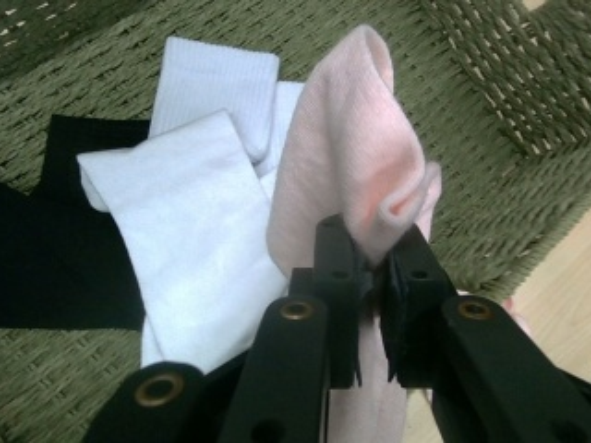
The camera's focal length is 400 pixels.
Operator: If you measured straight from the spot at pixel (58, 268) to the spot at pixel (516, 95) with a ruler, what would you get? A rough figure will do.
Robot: roughly 310mm
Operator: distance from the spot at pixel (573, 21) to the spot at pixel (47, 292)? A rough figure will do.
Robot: roughly 327mm
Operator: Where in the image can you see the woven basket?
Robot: (527, 120)
